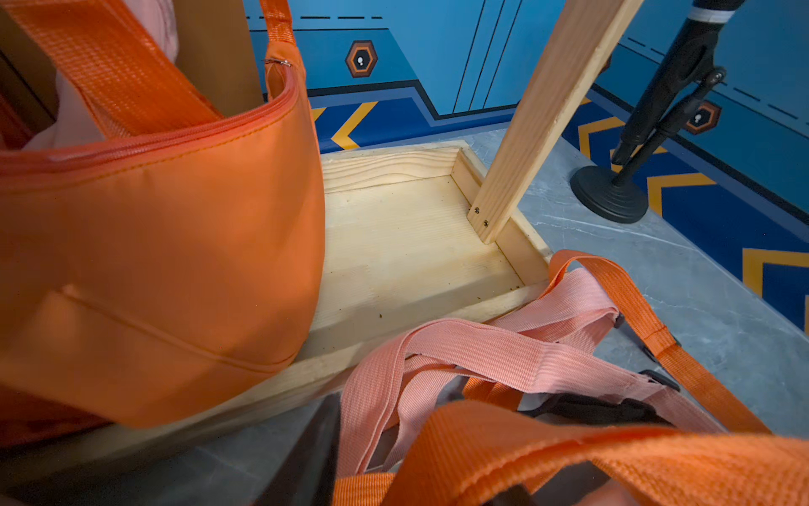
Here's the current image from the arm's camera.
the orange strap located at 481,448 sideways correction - Right by 19 mm
